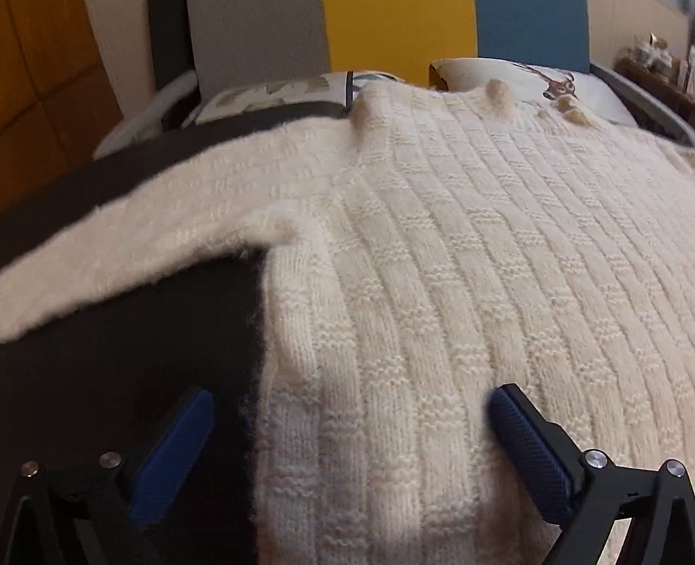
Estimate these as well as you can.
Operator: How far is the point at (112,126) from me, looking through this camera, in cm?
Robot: The point at (112,126) sits about 100.6 centimeters away.
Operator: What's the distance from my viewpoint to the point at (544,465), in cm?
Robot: Approximately 6.6 centimeters.
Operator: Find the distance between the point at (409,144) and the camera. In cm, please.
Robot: About 21.1 centimeters.
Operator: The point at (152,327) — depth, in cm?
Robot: Around 15.0 centimeters.
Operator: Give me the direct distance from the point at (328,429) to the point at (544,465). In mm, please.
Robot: Best guess: 70 millimeters.
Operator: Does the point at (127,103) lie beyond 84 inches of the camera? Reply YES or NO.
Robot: NO
